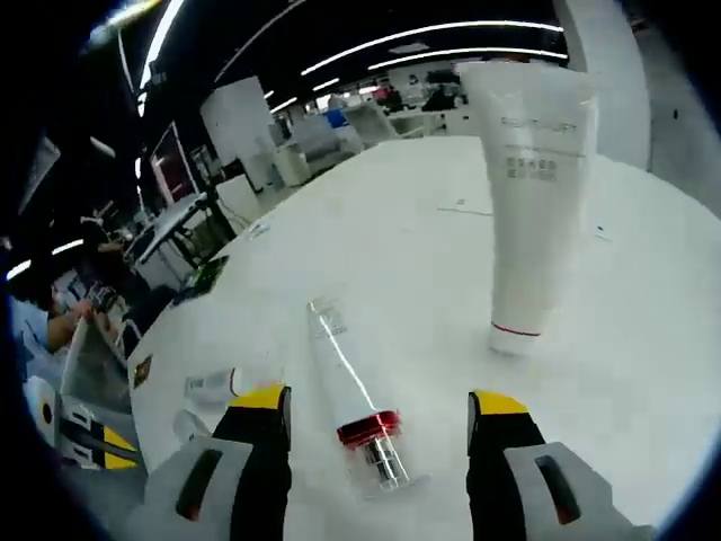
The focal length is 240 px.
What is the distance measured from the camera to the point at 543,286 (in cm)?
10.2

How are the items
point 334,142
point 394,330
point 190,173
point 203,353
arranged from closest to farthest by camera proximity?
point 394,330 → point 203,353 → point 190,173 → point 334,142

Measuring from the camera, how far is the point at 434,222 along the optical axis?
316 mm

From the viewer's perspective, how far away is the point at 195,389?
166 millimetres

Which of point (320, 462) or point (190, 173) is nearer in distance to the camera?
point (320, 462)

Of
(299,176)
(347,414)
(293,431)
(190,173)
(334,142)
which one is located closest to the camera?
(347,414)

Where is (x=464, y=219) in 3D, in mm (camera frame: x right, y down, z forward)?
(123, -86, 306)

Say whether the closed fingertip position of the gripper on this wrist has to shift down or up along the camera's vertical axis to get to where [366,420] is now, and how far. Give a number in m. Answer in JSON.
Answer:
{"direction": "down", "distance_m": 0.022}

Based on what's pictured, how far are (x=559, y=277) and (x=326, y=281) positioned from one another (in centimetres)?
24.1

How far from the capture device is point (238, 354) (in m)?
0.228

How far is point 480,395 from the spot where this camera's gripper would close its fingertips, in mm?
51

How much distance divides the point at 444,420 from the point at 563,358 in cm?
10.6

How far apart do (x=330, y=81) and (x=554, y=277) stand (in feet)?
20.365

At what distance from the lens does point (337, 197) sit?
487 millimetres

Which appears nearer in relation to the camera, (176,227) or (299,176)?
(176,227)

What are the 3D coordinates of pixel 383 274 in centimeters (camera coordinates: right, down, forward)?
(0.9, -0.8, 26.4)

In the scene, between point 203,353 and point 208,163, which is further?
point 208,163

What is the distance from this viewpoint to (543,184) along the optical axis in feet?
0.238

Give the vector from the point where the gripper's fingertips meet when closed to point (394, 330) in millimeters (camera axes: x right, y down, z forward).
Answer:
(6, -13, 78)

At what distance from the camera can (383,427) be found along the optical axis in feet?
0.376

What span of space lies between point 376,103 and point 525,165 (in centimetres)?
167.2

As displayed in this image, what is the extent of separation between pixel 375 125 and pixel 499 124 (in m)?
1.782

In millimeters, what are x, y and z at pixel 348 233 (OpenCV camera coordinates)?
(-40, -72, 352)

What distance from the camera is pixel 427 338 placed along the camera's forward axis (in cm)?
19.1

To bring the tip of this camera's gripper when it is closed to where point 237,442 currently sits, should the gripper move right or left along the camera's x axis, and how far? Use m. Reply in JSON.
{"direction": "left", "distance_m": 0.056}

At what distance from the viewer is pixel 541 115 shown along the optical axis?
56 mm

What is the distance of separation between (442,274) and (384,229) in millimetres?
129
